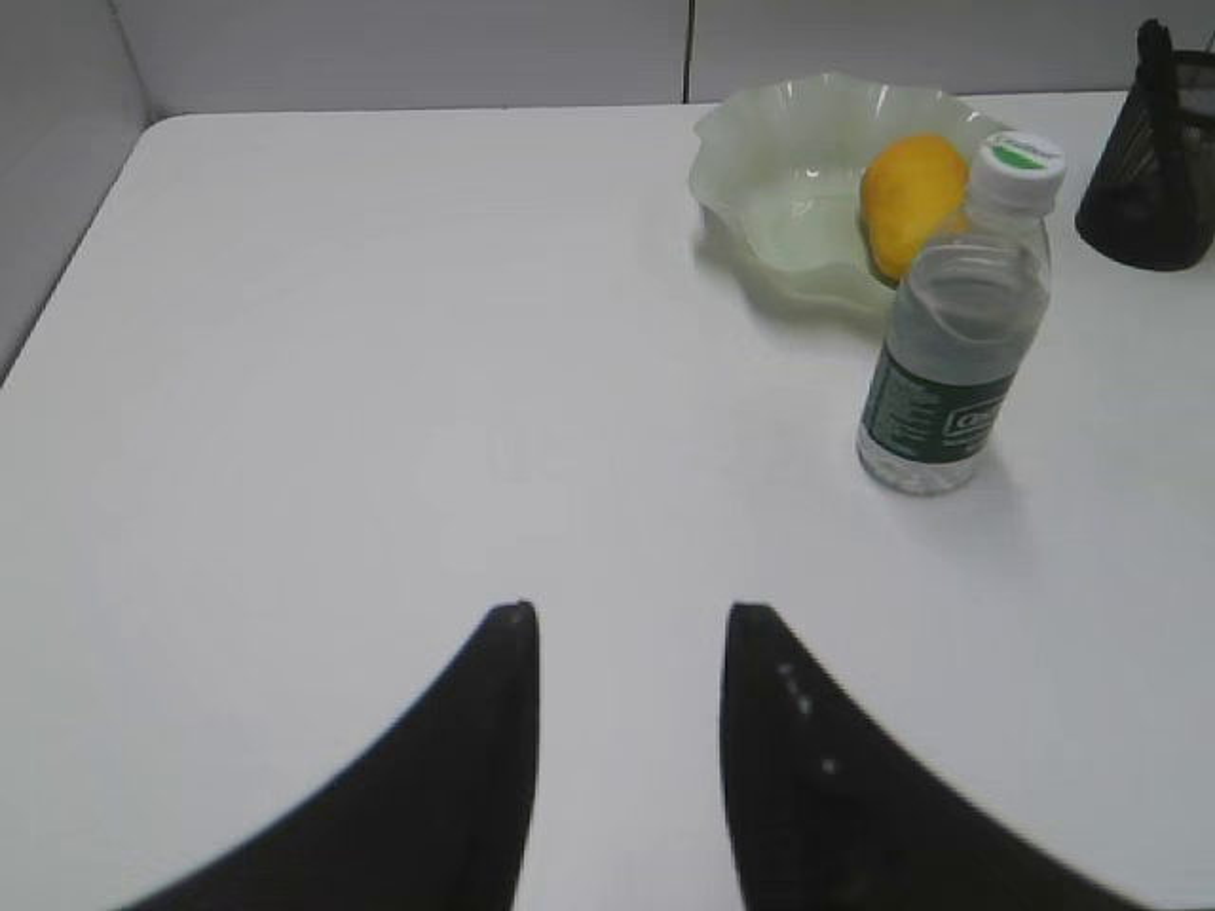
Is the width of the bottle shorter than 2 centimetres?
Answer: No
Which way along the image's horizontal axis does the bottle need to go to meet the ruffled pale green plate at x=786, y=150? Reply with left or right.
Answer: Left
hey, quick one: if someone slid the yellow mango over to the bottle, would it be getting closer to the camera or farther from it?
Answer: Closer
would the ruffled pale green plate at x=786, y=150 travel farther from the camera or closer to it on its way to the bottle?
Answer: Closer
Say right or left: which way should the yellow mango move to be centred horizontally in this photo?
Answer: Left
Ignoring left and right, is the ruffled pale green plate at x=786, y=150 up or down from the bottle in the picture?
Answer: Up
